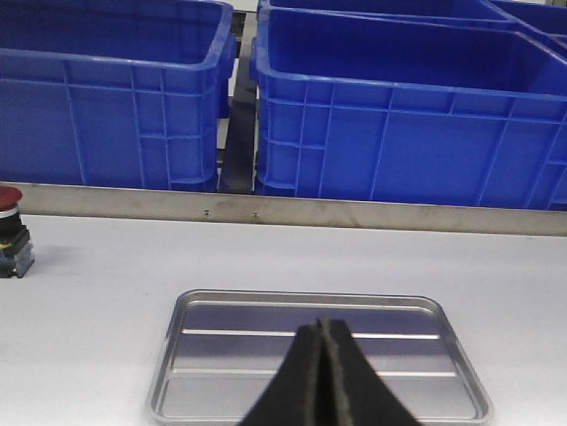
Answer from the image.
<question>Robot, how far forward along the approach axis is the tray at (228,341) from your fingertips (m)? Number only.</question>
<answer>0.234</answer>
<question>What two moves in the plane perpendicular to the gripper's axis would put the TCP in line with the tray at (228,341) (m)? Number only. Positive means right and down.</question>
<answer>[-0.073, 0.151]</answer>
